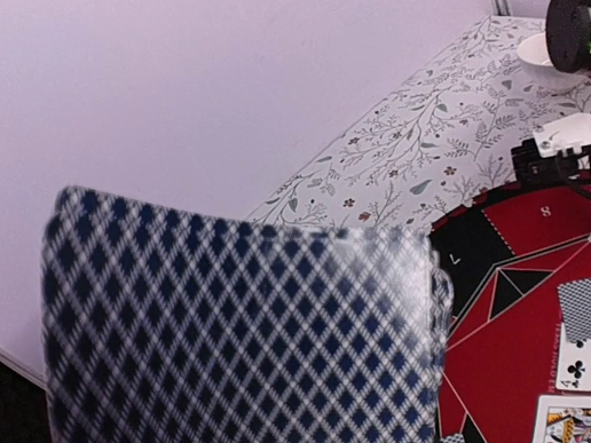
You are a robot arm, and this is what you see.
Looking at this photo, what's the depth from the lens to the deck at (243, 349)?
2.2 inches
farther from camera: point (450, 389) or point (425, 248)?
Point (450, 389)
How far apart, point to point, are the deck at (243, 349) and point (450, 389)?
11.9 inches
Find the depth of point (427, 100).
23.8 inches
